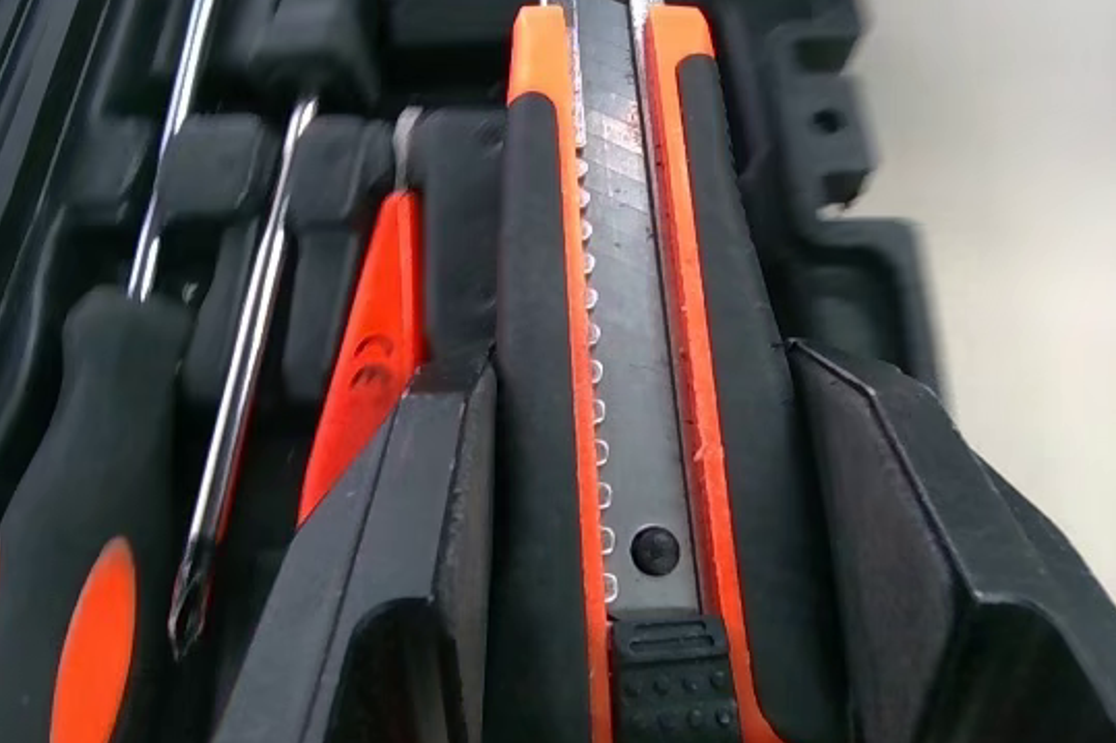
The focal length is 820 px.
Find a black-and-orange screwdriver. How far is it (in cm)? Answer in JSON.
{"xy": [44, 717], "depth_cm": 9.9}
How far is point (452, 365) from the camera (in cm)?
8.8
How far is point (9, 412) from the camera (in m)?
0.118
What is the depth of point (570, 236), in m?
0.098
